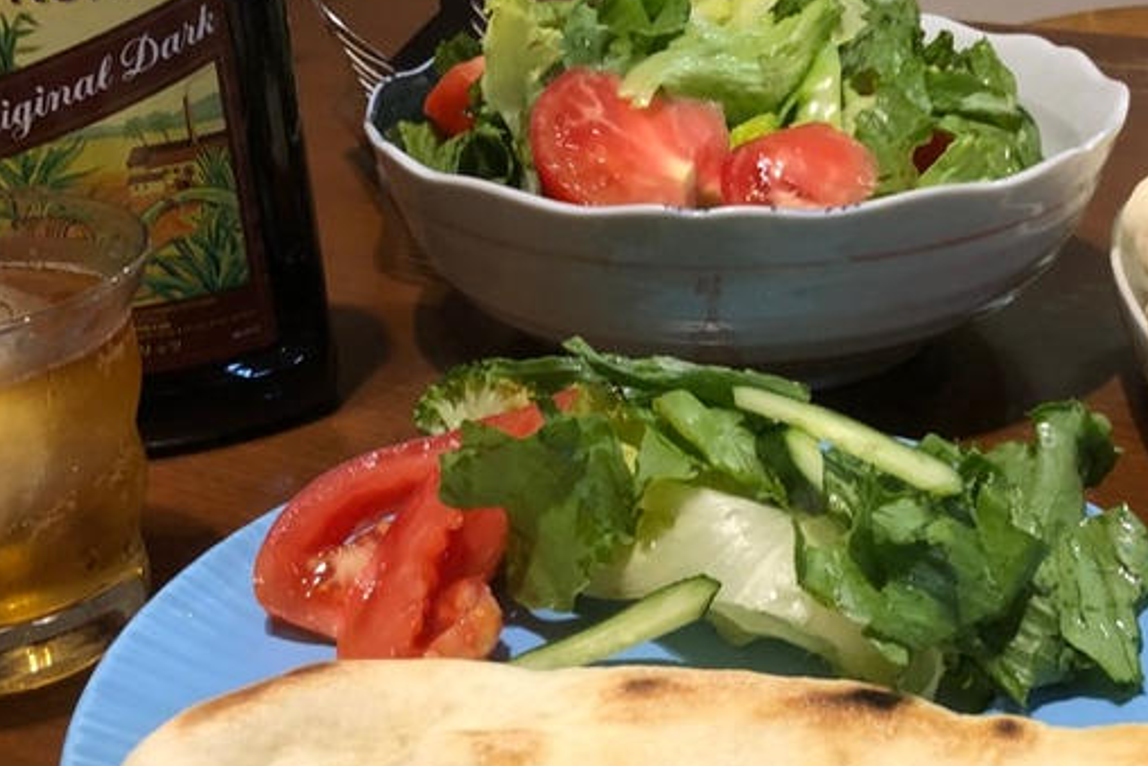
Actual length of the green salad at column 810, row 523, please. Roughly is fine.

approximately 17 centimetres

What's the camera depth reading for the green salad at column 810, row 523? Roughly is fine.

approximately 55 centimetres

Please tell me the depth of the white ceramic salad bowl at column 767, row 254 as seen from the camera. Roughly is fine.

approximately 59 centimetres

